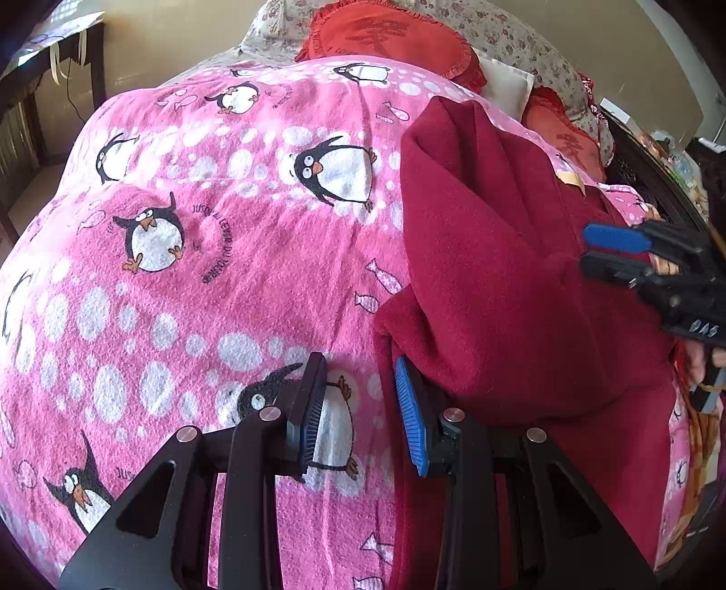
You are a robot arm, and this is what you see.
camera-to-pink penguin-print blanket @ (x=218, y=282) distance (inches): 4.5
white pillow pixel: (x=504, y=81)
depth reading for the surface at (x=345, y=388) (inches): 4.6
estimated depth of the surface at (x=525, y=336) (inches): 3.8
dark red fleece garment position in the image: (x=499, y=282)
